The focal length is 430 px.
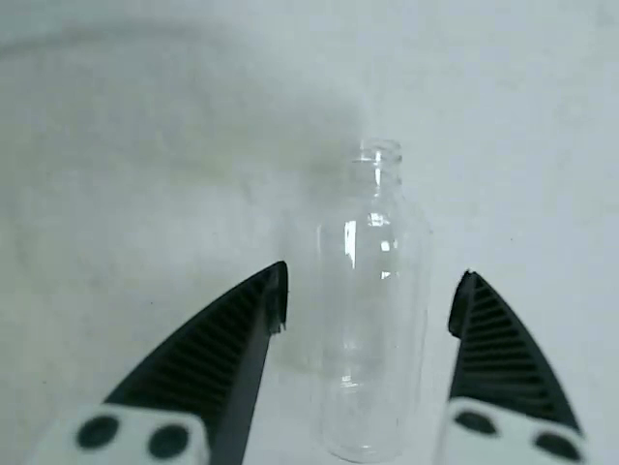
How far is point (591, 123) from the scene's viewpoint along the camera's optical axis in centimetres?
15.2

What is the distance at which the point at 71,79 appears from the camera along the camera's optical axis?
0.14m

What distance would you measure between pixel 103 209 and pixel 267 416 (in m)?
0.11

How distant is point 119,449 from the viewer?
0.07 m

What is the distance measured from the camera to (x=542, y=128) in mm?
152

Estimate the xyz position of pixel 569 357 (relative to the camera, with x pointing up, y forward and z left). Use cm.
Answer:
(-5.2, 18.3, -10.5)

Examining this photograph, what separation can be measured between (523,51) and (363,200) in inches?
2.80

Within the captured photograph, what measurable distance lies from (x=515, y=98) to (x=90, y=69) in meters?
0.14

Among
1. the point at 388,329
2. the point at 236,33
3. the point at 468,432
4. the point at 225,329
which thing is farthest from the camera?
the point at 388,329

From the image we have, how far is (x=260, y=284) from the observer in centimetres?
12.4

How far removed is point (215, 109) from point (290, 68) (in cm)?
2.9

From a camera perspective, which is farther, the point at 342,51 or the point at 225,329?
the point at 342,51

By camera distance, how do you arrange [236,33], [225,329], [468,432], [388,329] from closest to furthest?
[468,432], [225,329], [236,33], [388,329]

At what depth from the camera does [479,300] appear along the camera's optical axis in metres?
0.11

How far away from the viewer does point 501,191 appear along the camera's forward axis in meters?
0.16

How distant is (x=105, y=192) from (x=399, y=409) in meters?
0.15

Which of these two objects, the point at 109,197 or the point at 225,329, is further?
the point at 109,197

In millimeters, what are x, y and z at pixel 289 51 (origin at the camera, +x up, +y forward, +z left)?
(59, 143, 9)

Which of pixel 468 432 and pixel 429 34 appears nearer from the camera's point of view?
pixel 468 432

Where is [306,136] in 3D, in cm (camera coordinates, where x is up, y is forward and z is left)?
(3.4, 15.1, 0.4)

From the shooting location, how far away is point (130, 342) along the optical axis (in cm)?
17.8

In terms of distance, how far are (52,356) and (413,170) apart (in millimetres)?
163

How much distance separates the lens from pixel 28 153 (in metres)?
0.15
